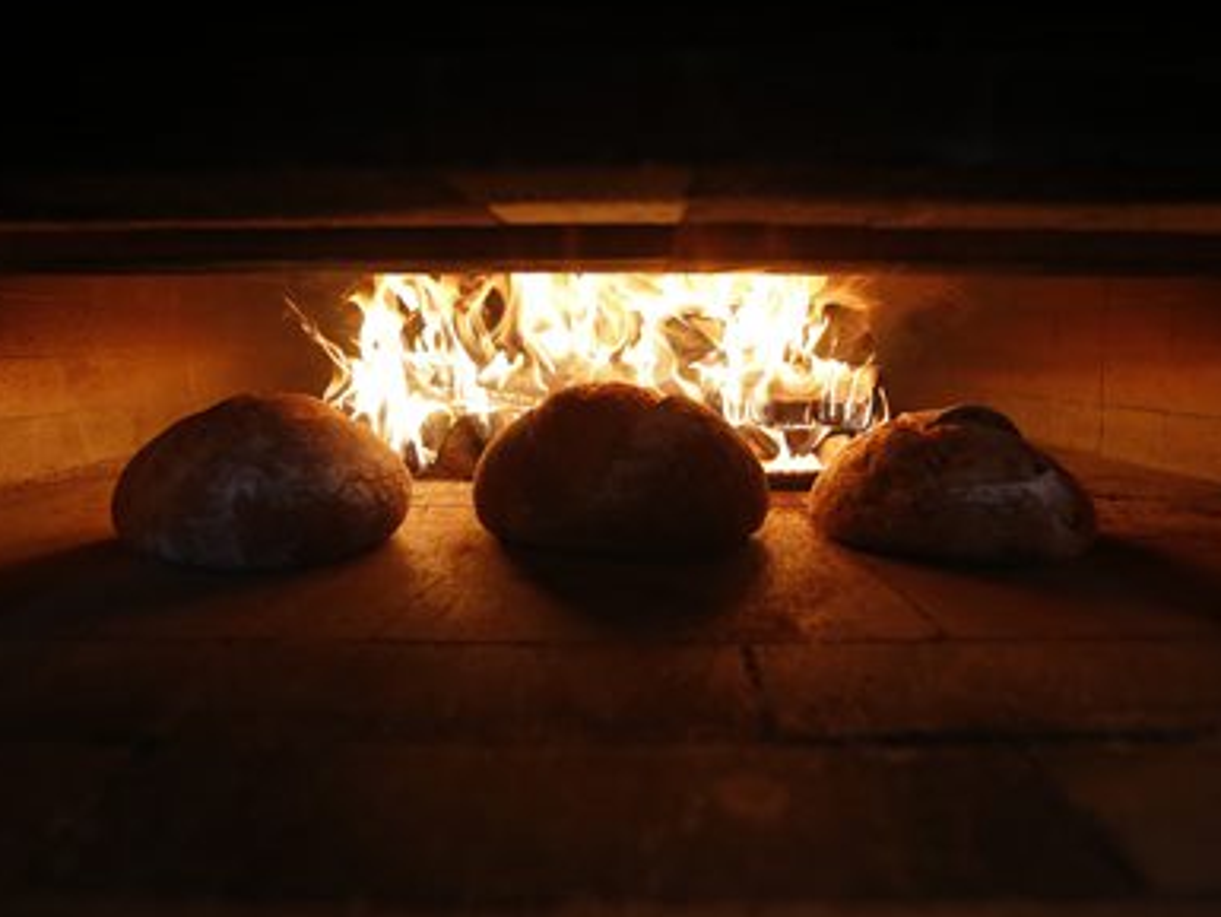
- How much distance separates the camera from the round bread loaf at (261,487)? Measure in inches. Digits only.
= 28.9
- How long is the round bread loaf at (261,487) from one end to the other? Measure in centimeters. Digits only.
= 24.5
